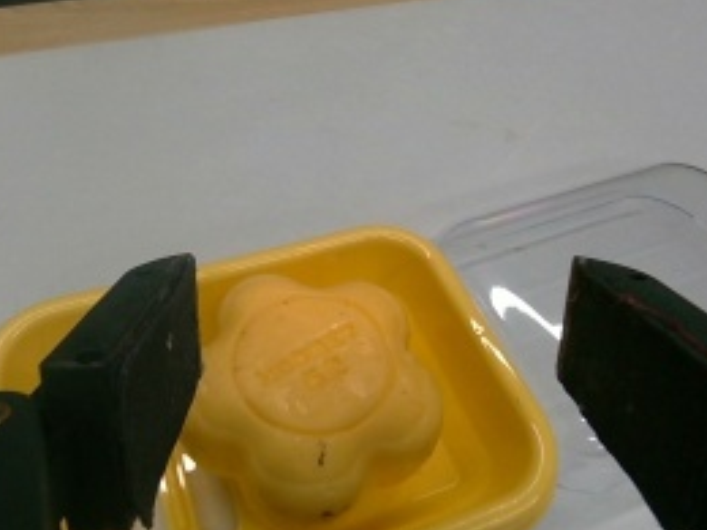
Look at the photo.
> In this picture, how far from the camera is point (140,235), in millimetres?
297
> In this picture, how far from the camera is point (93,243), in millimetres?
289
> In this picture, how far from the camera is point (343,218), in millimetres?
320
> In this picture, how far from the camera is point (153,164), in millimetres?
327
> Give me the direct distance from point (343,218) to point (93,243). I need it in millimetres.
129
